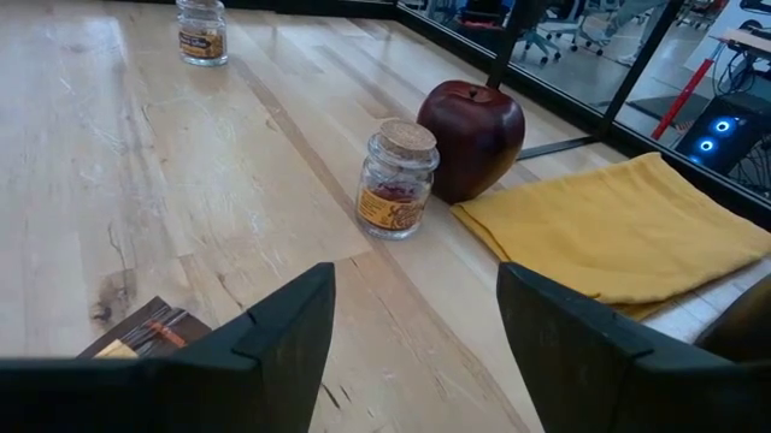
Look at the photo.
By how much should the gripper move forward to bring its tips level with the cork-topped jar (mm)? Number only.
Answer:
103
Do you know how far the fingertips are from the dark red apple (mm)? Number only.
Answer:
140
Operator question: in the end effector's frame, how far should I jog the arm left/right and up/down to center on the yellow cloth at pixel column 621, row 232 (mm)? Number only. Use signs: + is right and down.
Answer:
(153, 51)
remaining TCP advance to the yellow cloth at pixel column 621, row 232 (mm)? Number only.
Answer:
153
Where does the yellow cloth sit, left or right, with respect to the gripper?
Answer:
right
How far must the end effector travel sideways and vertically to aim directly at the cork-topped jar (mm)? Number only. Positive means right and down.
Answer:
(-5, -1)
